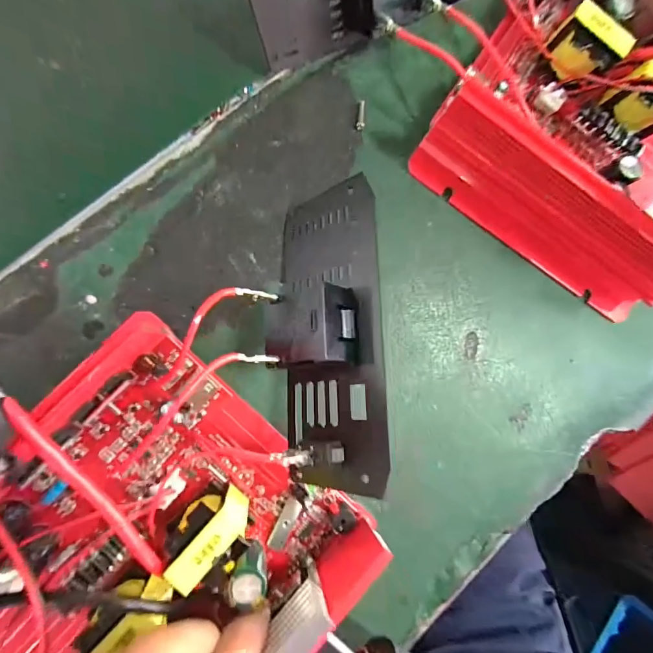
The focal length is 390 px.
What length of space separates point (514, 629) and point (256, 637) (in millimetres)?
335

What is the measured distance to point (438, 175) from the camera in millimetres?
227

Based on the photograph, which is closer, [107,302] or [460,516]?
[107,302]

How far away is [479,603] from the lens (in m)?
0.369

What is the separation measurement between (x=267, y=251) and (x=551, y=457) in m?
0.204

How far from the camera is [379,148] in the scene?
0.225 meters

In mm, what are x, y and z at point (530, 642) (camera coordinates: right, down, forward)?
(188, 292, 361)

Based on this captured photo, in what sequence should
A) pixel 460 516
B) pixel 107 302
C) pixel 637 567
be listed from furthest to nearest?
pixel 637 567 > pixel 460 516 > pixel 107 302

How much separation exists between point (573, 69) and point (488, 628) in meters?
0.442

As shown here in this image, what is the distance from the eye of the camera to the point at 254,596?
15.7cm

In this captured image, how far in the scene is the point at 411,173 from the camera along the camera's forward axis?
22.6 cm

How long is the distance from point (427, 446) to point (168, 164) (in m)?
0.209

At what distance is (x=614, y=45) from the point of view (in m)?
0.195

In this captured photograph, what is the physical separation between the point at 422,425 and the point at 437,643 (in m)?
0.258

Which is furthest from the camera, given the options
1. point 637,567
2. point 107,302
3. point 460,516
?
point 637,567

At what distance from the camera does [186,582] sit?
0.492 ft

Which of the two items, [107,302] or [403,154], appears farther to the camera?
[403,154]

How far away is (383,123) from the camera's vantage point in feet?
0.740

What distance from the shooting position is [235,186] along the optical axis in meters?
0.210

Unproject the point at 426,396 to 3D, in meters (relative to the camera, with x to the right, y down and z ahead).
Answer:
(0.057, 0.040, 0.223)

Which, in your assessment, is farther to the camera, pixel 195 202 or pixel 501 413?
pixel 501 413

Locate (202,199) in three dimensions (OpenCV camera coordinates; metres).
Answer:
(-0.066, -0.067, 0.207)

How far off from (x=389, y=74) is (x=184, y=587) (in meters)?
0.273
